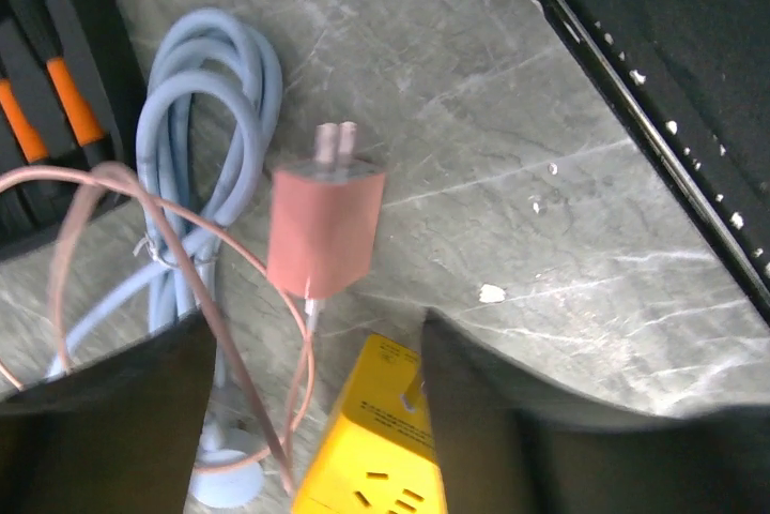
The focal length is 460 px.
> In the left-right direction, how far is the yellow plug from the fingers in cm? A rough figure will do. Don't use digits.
Two centimetres right
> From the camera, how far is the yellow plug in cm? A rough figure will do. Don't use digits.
Sixteen centimetres
